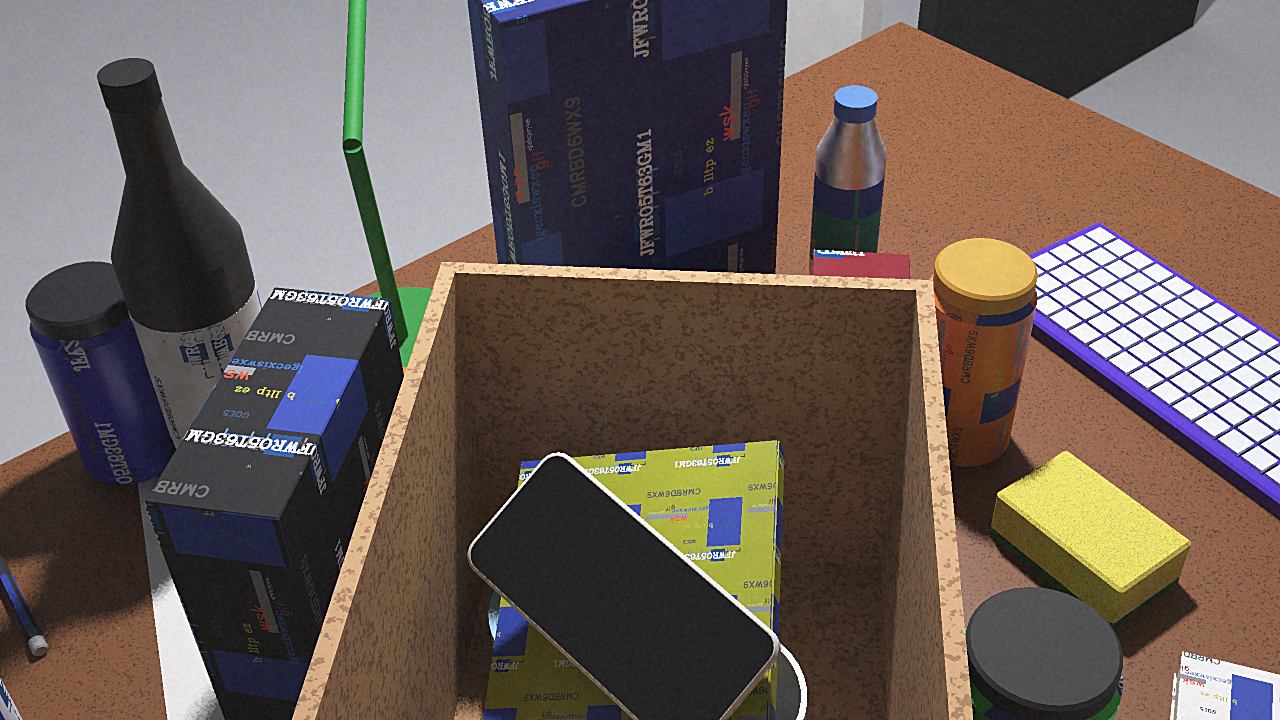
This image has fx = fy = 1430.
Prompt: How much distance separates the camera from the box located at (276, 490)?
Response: ~65.6 cm

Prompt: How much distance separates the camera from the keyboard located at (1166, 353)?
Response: ~100.6 cm

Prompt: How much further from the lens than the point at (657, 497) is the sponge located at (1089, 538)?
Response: ~12.4 cm

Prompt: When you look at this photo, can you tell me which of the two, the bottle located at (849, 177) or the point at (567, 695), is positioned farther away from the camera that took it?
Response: the bottle located at (849, 177)

